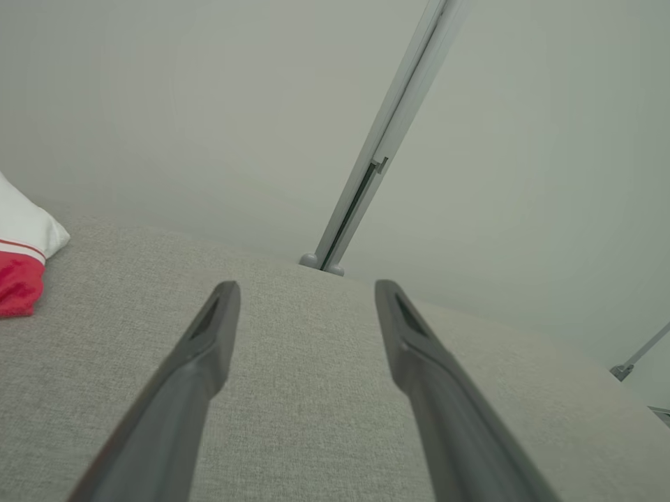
> Pixel [125, 309] vs pixel [477, 35], which is nearer the lens?
pixel [125, 309]
> the camera and pixel [391, 30] more than 900 millimeters apart?
nope
> Next: depth of pixel [423, 279] minus depth of pixel [450, 78]. Answer in mm. Number only.
212
> Estimate how far from the lens pixel [631, 42] is. Answer in mm. Number only.
660
> Give me the depth of pixel [114, 269]. Answer in mm. Number only.
302
